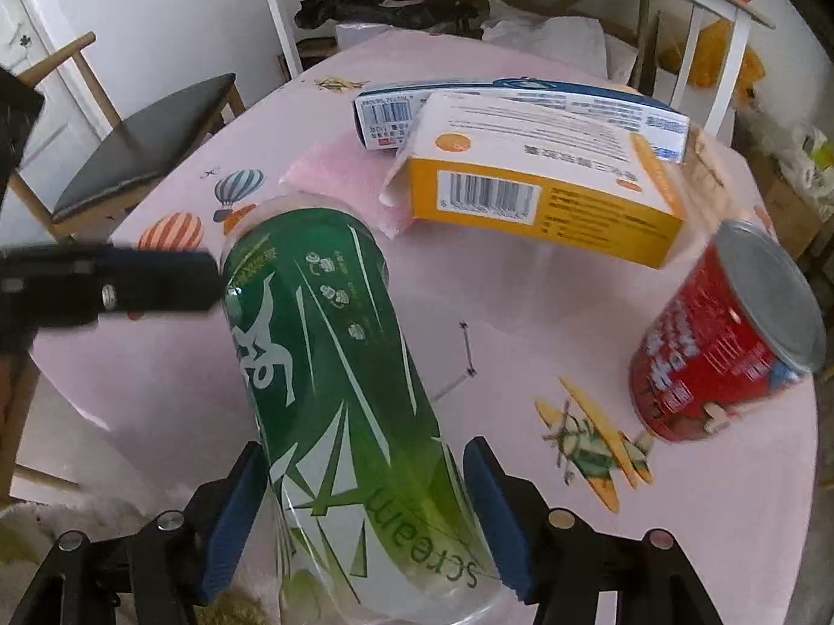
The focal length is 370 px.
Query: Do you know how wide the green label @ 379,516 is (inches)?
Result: I'd put it at 1.8 inches.
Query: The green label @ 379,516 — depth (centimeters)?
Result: Approximately 7.9 centimeters.
